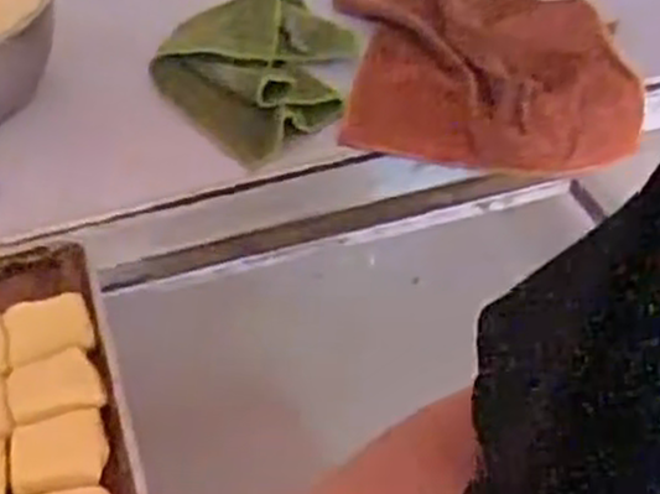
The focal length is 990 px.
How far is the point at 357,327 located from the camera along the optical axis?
4.928 ft

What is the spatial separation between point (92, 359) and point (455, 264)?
3.061 ft

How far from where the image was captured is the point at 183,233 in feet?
2.612

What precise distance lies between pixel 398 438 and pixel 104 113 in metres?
0.535

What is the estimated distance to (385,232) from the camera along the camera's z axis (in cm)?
144.9

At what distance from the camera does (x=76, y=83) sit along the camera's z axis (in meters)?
0.871

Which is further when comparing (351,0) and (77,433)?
(351,0)

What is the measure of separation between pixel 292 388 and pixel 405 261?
252 millimetres

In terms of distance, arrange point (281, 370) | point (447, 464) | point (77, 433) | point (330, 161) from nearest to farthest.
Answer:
point (447, 464)
point (77, 433)
point (330, 161)
point (281, 370)

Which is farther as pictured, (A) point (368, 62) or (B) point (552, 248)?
(B) point (552, 248)

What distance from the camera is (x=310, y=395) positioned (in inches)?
58.86

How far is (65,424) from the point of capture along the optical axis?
59.1 centimetres

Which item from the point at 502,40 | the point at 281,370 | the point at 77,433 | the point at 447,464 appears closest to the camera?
the point at 447,464

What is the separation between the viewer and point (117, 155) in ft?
2.994

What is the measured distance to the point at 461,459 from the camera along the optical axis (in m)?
0.461

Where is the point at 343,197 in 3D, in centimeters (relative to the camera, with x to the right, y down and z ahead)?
(1.1, -4.2, 83.0)

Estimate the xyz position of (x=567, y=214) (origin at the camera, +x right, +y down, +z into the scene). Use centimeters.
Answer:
(35.0, -5.0, 151.0)

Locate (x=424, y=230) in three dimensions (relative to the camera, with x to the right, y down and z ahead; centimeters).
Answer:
(13.7, -2.5, 147.6)

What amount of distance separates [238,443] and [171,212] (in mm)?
748

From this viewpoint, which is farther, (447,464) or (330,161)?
(330,161)

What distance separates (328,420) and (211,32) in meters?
0.786

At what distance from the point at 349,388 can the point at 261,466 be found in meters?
0.175

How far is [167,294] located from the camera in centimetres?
140.8
